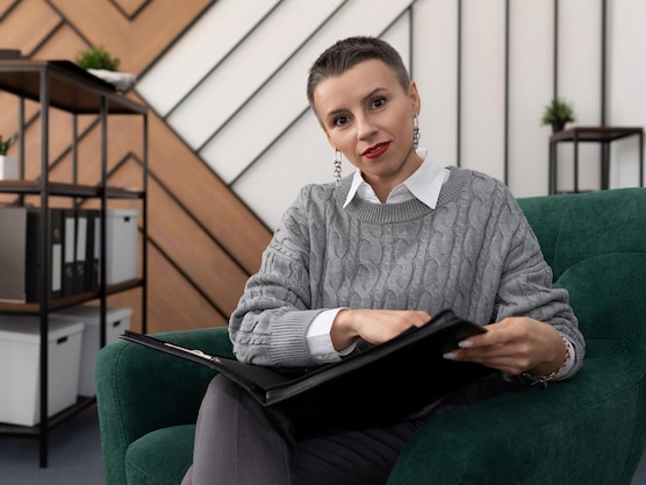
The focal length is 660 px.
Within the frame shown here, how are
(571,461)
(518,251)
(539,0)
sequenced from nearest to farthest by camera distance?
(571,461) → (518,251) → (539,0)

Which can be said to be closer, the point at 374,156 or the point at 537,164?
the point at 374,156

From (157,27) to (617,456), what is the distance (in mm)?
2967

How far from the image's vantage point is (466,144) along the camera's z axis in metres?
3.23

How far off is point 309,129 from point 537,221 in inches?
77.8

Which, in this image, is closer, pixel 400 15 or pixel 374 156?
pixel 374 156

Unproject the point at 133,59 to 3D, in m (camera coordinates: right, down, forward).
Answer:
(-0.95, -0.92, 3.30)

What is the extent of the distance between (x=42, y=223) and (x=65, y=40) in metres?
1.67

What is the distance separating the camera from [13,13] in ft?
10.9

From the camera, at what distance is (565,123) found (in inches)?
120

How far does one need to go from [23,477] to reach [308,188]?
4.42 feet

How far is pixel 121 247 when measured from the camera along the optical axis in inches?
105

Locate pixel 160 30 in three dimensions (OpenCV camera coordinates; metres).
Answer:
(-0.81, -1.06, 3.29)

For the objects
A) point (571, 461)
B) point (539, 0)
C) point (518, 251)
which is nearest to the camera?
point (571, 461)

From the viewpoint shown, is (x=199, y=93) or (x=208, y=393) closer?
(x=208, y=393)

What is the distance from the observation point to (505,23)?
3166 mm

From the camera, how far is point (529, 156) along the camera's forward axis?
3208mm

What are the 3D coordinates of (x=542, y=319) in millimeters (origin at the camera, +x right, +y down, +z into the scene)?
(330, 116, 995)

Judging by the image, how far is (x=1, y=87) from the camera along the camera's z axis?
7.75ft

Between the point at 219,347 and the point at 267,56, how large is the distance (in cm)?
222

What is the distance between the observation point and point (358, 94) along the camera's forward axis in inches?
43.2

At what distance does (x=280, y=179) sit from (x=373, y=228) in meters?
2.16

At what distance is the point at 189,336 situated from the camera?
1.35m
